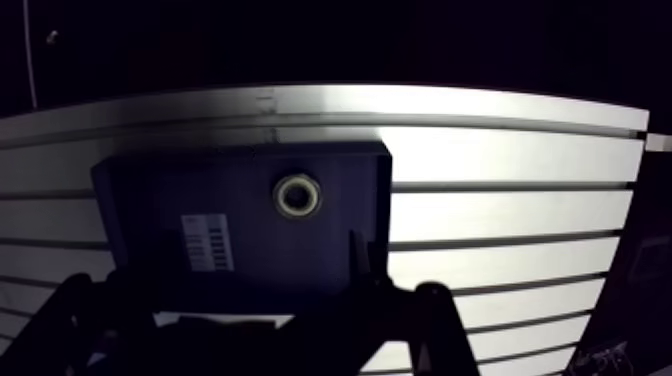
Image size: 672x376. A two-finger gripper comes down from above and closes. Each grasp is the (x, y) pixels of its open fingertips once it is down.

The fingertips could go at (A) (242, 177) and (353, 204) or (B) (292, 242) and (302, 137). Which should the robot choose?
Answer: A

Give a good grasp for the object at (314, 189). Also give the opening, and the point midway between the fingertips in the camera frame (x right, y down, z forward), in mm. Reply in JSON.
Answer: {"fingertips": [[259, 186], [336, 198]], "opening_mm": 55, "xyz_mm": [-24, -4, 267]}

